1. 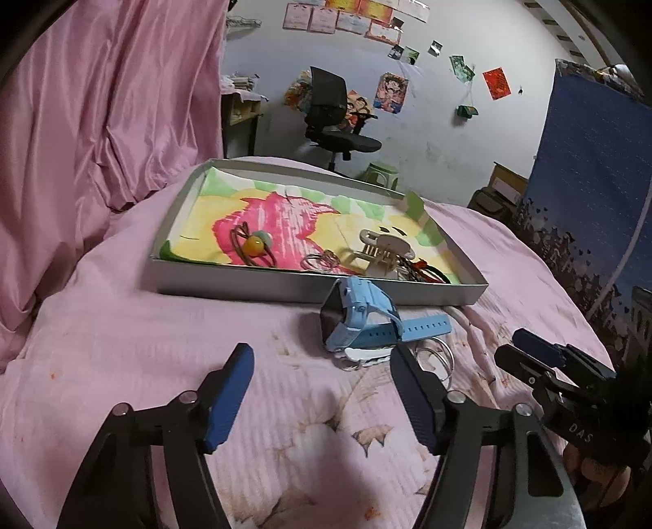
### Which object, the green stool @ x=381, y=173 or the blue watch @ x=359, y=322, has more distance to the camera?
green stool

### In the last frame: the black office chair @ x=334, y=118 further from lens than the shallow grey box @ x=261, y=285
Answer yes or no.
Yes.

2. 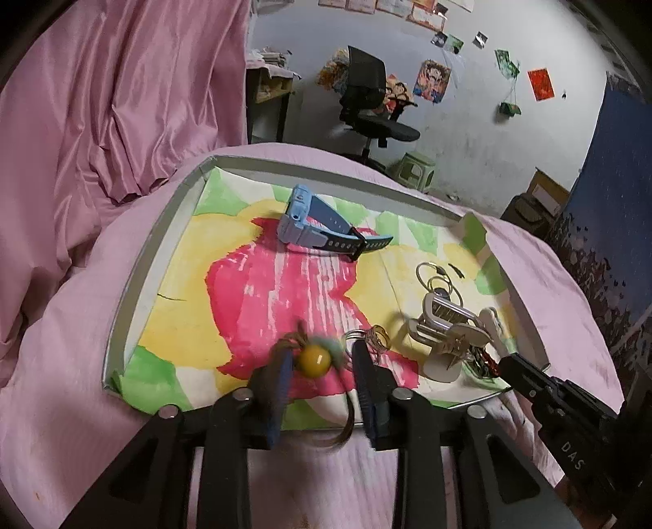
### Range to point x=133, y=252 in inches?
6.4

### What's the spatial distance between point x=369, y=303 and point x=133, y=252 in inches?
7.8

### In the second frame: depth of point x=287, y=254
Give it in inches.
8.0

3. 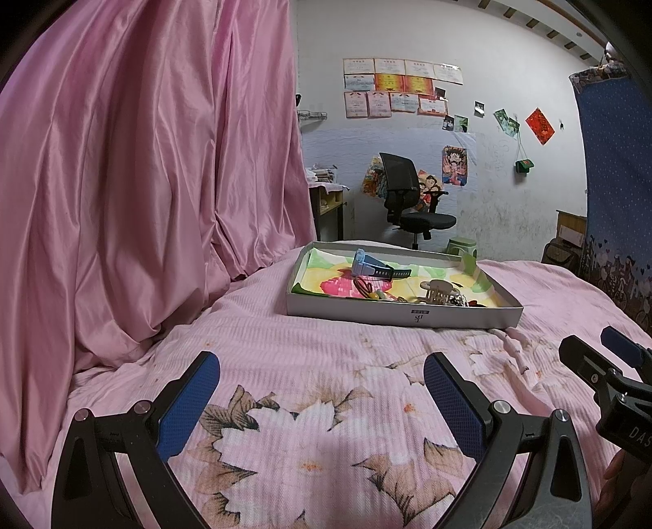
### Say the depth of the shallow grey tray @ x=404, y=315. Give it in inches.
11.5

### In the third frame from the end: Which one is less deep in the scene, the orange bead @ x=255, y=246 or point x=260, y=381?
point x=260, y=381

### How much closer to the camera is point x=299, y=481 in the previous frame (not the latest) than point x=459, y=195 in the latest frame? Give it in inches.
72.6

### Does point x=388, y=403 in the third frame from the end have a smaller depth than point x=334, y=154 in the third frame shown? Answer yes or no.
Yes.

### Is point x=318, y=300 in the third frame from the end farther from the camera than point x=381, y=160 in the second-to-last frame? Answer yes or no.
No.

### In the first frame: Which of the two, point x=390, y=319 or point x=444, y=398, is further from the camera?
point x=390, y=319

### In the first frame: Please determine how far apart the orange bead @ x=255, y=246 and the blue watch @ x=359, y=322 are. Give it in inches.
4.7

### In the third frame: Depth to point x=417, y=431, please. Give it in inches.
5.2

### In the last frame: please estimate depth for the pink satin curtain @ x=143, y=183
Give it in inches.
13.2

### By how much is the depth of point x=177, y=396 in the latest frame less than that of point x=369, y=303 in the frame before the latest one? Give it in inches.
4.8

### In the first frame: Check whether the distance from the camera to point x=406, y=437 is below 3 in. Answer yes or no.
No.

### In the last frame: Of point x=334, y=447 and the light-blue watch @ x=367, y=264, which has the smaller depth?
point x=334, y=447

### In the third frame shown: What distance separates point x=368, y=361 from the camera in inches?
8.4

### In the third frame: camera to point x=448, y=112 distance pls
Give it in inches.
65.7

